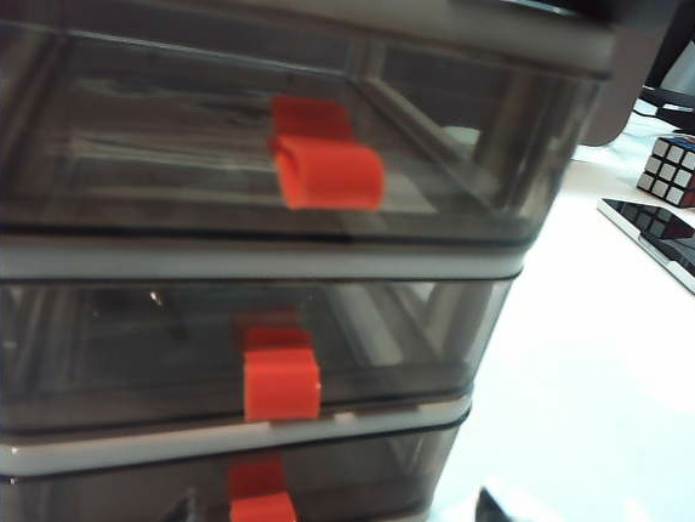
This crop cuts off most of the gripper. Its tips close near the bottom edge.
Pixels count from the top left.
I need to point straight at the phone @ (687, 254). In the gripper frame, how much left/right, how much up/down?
The in-plane displacement from the gripper axis to the phone @ (687, 254) amounts to 24.6 centimetres right and 11.3 centimetres down.

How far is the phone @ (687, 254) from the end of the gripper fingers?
The fingertips are 44.2 centimetres from the phone @ (687, 254).

